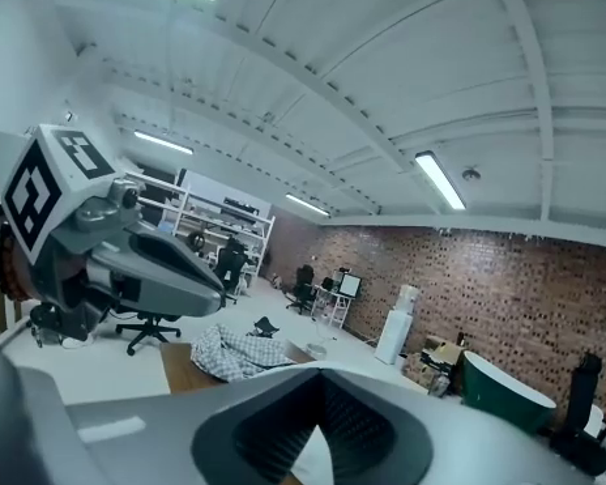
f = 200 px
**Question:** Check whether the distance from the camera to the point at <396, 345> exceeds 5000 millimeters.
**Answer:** no

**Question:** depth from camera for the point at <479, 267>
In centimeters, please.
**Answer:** 226.1 centimeters

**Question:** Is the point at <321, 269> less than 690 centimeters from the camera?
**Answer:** yes

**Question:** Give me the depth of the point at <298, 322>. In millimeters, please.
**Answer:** 3826 millimeters

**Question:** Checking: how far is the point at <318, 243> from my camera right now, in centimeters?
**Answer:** 578.9 centimeters

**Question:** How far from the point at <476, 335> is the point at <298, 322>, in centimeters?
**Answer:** 312.4 centimeters

